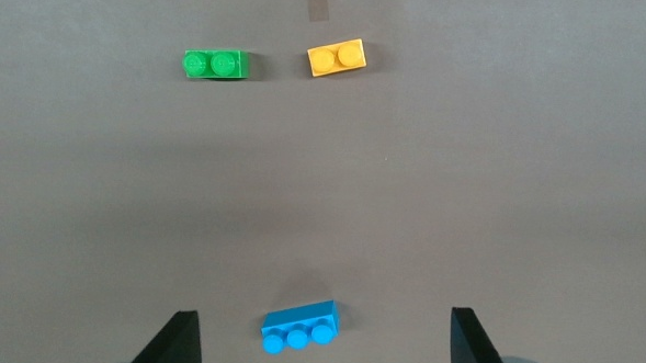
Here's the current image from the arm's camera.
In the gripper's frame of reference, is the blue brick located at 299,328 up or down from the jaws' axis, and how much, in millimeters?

down: 188

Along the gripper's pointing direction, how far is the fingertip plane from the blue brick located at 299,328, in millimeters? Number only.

356

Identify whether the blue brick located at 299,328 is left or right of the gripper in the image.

left

